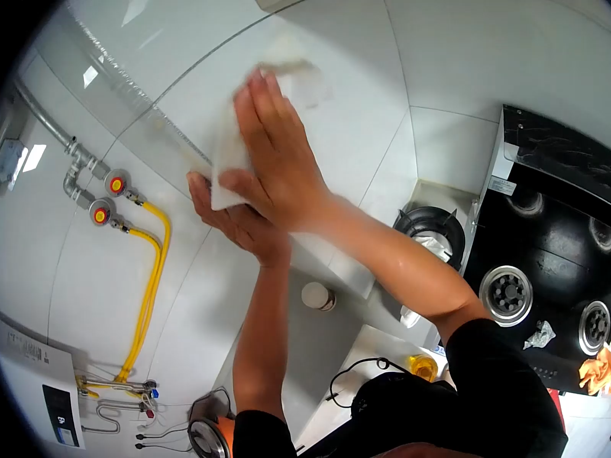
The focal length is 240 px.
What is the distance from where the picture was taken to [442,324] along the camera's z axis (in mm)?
290

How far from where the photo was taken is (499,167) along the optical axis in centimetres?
42.6

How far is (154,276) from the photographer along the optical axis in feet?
1.79

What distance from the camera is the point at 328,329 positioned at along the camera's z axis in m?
0.91

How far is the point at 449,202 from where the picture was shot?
2.615 feet

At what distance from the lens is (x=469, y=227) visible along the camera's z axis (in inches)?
28.12

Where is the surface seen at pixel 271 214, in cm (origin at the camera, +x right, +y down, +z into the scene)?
(-3.7, -1.6, 25.4)

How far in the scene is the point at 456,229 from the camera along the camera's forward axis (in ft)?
2.07

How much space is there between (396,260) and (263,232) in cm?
17.0

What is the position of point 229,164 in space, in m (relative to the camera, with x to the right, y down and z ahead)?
(-0.074, -0.063, 0.214)

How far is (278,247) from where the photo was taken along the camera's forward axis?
12.18 inches

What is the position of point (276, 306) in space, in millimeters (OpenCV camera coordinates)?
(-47, 117, 342)

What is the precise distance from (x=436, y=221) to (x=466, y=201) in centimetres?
19.4

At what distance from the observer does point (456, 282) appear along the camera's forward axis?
27.3cm
